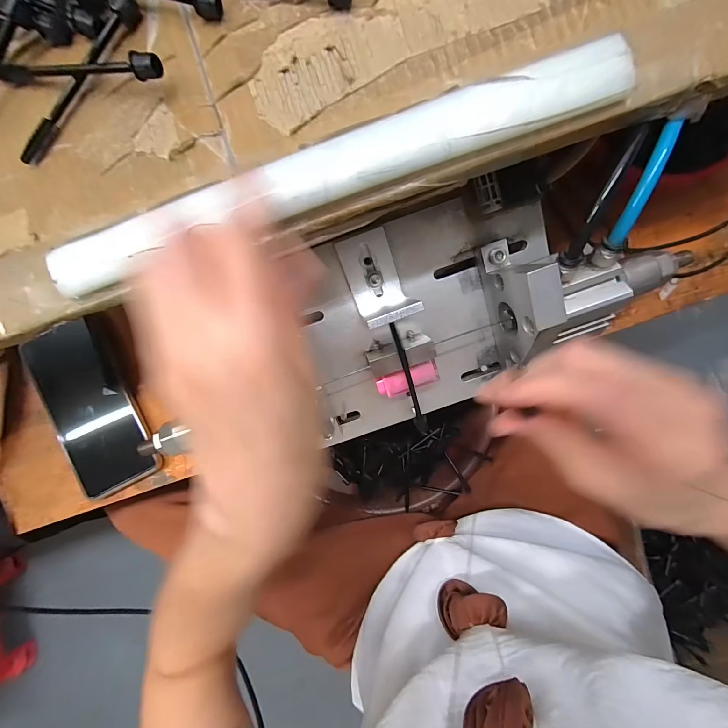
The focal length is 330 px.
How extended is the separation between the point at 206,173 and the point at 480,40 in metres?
0.153

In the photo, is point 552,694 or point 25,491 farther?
point 25,491

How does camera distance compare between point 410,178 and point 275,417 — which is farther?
point 410,178

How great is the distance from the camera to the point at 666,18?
15.8 cm

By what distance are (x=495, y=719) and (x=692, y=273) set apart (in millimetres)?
376

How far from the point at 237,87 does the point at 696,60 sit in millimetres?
224

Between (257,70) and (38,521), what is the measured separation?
42.9cm

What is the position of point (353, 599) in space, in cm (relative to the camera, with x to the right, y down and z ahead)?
(-1.3, 27.3, 38.4)

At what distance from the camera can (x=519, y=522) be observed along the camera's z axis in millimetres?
383

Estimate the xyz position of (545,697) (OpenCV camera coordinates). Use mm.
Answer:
(109, 201, 199)

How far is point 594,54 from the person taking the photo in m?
0.150

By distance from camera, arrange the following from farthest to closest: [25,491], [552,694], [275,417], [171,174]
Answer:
[25,491], [552,694], [171,174], [275,417]

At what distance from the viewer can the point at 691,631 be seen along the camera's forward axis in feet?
2.170

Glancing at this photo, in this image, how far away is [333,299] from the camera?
0.256 meters

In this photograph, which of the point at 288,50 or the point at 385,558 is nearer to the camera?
the point at 288,50

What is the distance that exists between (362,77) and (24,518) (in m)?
0.467

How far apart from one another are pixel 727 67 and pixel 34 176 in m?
0.355

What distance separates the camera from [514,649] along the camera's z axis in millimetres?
234

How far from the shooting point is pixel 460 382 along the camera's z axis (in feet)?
0.929

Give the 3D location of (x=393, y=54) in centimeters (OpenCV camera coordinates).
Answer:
(1.5, -15.6, 16.7)

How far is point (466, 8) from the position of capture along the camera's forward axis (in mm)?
164

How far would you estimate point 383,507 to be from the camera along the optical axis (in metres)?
0.468

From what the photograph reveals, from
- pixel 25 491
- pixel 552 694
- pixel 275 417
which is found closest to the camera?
pixel 275 417
